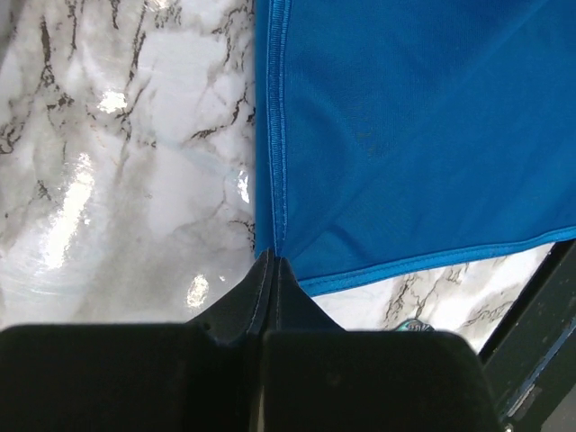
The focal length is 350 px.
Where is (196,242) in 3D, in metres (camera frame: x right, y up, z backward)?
(-0.042, -0.010, -0.159)

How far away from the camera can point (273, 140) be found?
5.76 inches

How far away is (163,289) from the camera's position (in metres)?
0.162

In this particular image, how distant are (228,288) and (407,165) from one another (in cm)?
10.7

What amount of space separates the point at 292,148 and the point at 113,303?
0.344 feet

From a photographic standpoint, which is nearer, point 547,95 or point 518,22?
point 518,22

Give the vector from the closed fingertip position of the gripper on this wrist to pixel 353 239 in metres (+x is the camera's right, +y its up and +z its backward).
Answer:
(0.038, 0.009, -0.030)

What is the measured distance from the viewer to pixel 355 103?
0.506ft

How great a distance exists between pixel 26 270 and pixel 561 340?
0.369 m

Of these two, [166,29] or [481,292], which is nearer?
[166,29]

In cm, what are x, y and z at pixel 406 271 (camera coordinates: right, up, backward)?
(6.5, -2.9, -19.7)

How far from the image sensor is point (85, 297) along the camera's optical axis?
152 mm

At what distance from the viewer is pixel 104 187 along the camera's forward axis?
0.138 meters

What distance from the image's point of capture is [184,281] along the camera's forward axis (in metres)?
0.164

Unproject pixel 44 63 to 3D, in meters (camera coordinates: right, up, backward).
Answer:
(-0.084, 0.053, -0.119)

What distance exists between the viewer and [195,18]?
128 millimetres

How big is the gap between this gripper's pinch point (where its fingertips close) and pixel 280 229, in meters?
0.017

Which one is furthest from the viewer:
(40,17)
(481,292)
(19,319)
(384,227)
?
(481,292)

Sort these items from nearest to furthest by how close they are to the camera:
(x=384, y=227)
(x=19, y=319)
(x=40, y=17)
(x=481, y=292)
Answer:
(x=40, y=17) < (x=19, y=319) < (x=384, y=227) < (x=481, y=292)

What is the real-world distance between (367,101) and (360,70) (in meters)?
0.013

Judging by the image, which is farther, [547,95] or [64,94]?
[547,95]

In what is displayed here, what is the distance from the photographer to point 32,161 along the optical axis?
0.419 ft

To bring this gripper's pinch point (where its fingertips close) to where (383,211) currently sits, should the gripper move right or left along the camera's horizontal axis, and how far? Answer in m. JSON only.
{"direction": "right", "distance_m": 0.054}

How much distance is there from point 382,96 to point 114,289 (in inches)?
5.75

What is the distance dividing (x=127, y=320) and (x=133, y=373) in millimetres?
148

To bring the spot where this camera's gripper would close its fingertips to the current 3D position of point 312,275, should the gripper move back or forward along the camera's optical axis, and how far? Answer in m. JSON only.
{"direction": "forward", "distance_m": 0.029}

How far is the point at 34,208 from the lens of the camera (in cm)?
13.3
